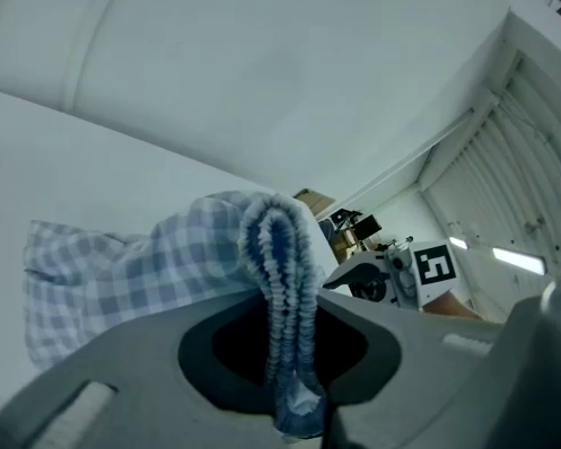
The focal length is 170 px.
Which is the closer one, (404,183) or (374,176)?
(374,176)

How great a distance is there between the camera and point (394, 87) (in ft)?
1.59

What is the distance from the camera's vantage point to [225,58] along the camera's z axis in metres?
0.26

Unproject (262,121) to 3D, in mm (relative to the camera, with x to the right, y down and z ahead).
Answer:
(-56, -304, 448)

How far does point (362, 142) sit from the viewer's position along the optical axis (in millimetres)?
801

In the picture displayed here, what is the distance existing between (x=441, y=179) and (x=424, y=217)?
49.08 inches

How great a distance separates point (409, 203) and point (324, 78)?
471.2cm

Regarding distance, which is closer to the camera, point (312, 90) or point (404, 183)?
point (312, 90)

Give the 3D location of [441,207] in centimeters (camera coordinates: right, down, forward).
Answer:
(397.2, -32.6, 321.8)

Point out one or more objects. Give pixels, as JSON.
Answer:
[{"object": "gathered elastic waistband", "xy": [286, 256]}]

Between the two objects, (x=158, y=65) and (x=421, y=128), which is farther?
(x=421, y=128)

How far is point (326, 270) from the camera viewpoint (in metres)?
0.60

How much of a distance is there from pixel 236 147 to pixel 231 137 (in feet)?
0.15

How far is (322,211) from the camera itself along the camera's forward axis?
1.65 m

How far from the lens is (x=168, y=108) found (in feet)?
0.99

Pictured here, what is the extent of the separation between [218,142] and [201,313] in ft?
1.60

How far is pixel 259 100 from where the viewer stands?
38.2 cm

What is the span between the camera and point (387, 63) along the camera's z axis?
371 millimetres
